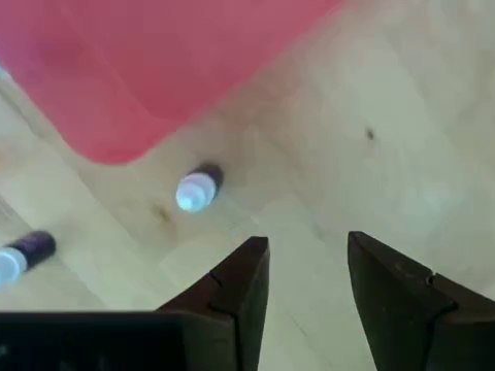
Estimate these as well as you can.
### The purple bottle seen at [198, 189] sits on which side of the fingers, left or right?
left

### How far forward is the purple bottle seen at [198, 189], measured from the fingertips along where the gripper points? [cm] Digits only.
5.3

